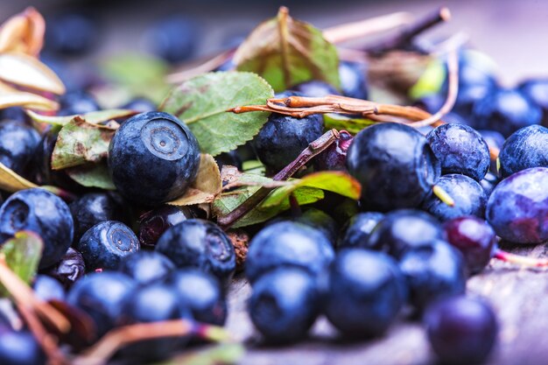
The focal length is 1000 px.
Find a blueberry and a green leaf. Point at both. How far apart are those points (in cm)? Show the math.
Blueberry: at (392, 166), depth ≈ 9.0 cm
Green leaf: at (214, 105), depth ≈ 10.8 cm
Offset across the image ≈ 1.8 cm
Depth offset = 10.8 − 9.0 = 1.8 cm
Straight-line distance = √(offset across the image² + depth offset²) = √(1.8² + 1.8²) = 2.5 cm
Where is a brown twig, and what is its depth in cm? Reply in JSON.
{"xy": [278, 177], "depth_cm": 9.9}
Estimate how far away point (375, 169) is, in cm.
9.0
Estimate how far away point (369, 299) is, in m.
0.080
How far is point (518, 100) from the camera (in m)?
0.126
